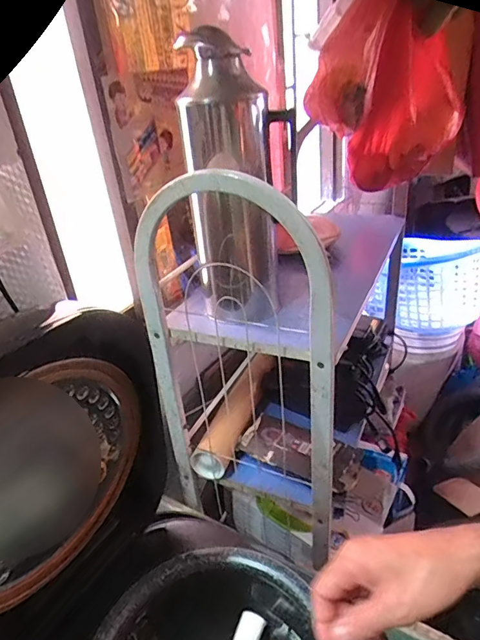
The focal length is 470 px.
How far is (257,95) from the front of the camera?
0.62 m

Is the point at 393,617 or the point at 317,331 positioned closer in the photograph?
the point at 393,617

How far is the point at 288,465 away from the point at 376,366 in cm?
43.6

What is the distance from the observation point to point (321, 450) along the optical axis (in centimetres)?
70.1

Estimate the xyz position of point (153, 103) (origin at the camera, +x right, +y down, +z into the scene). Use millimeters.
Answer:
(-149, -374, 805)

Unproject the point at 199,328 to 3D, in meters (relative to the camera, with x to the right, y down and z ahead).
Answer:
(-0.060, 0.012, 0.698)

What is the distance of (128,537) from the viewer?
1.779 feet

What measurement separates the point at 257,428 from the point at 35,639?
53.4 cm

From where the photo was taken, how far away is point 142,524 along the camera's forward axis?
0.58 metres

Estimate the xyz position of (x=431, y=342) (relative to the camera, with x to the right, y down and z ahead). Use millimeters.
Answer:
(562, 65, 1363)

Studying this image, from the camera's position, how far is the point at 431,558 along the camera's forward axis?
34.4 cm

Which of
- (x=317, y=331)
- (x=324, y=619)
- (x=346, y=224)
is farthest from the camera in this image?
(x=346, y=224)

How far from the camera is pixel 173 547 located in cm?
56.5

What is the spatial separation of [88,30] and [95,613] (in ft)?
2.43

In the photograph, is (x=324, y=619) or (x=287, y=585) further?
(x=287, y=585)

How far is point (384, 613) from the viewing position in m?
0.34

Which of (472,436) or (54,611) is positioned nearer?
(54,611)

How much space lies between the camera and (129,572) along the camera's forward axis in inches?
20.96

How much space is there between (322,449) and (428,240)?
3.605 ft

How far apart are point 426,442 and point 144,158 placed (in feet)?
3.82

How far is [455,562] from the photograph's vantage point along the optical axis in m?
0.34

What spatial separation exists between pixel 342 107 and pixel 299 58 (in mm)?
957

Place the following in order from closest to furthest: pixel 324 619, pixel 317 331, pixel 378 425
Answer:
pixel 324 619 → pixel 317 331 → pixel 378 425
